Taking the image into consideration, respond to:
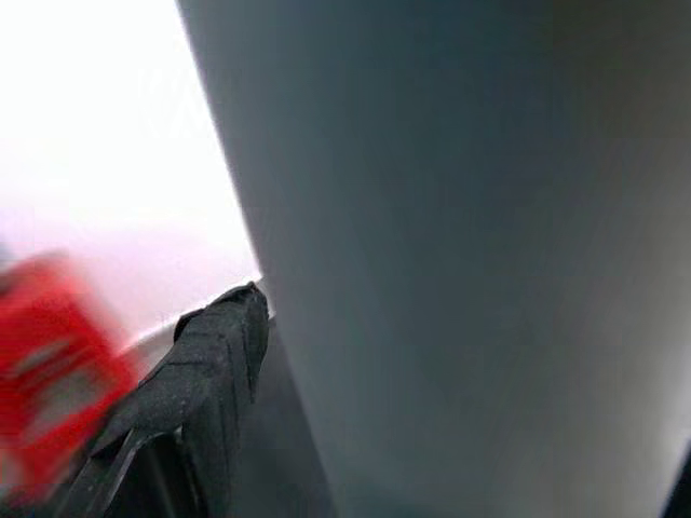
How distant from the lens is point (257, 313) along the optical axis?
0.307 feet

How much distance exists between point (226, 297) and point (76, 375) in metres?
0.951

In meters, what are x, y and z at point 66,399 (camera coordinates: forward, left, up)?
(0.847, 0.546, -0.278)

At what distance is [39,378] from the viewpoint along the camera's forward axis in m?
0.837

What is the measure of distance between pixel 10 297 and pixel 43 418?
0.238 metres

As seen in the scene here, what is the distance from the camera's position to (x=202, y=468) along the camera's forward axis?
0.063 meters

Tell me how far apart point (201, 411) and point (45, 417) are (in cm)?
98.1

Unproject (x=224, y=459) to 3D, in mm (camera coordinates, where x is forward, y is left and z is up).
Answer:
(71, 20, -33)

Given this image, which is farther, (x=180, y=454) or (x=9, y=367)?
(x=9, y=367)

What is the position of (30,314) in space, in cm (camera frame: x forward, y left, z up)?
(78.2, 56.8, -10.5)

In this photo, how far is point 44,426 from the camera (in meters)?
0.816

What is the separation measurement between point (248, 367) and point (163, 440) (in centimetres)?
2.9

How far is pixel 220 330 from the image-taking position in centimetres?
8.0

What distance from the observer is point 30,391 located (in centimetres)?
83.2

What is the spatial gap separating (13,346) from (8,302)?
8.0cm

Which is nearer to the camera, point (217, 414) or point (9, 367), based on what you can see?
point (217, 414)

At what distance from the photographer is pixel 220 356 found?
7.2 cm

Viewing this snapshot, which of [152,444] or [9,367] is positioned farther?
[9,367]

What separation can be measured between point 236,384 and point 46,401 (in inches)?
38.13

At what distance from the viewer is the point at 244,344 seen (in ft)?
0.277

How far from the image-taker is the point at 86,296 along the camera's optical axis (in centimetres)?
92.3
